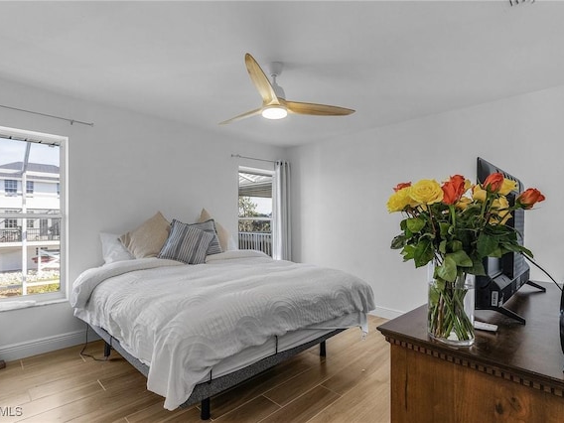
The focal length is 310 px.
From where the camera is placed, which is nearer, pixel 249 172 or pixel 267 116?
pixel 267 116

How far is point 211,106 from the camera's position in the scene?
3.31m

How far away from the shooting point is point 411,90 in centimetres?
297

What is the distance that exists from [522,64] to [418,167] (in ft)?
4.81

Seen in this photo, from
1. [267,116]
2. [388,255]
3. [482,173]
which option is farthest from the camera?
[388,255]

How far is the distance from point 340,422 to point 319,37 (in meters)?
2.46

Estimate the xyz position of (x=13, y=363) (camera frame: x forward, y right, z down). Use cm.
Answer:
(256, -231, 131)

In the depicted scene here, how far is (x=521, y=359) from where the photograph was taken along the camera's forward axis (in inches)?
34.4

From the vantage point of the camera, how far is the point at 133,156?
348cm

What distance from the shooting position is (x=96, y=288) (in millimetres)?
2488

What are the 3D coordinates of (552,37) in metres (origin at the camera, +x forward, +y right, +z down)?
(2.11, 1.80, -1.16)

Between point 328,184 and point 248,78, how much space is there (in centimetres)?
241

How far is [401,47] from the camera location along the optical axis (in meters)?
2.20

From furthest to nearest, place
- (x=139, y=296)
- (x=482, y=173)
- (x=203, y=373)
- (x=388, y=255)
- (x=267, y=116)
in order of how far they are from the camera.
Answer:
(x=388, y=255) → (x=267, y=116) → (x=139, y=296) → (x=203, y=373) → (x=482, y=173)

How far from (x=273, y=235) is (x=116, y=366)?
9.97 ft

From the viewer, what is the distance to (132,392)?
7.05 feet

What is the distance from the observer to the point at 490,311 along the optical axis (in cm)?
133

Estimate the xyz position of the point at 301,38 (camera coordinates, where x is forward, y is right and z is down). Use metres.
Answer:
(2.04, 0.13, -1.15)

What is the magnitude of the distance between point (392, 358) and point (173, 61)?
2418mm

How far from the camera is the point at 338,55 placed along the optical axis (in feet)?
7.46

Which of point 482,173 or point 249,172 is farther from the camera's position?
point 249,172

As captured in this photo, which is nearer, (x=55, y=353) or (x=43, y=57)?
(x=43, y=57)

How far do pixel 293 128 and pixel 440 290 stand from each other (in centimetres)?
347
